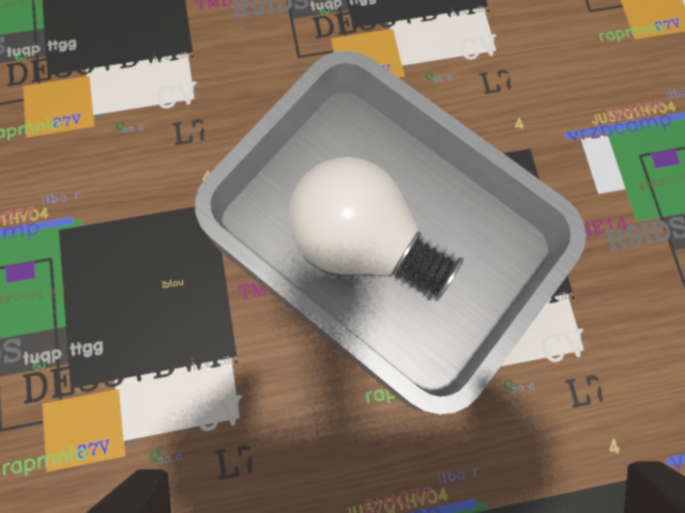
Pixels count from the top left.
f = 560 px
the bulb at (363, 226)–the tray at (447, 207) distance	8 centimeters
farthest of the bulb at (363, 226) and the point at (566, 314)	the point at (566, 314)
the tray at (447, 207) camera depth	31 centimeters
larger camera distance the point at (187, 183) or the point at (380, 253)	the point at (187, 183)
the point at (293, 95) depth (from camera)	29 centimeters
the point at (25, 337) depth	29 centimeters
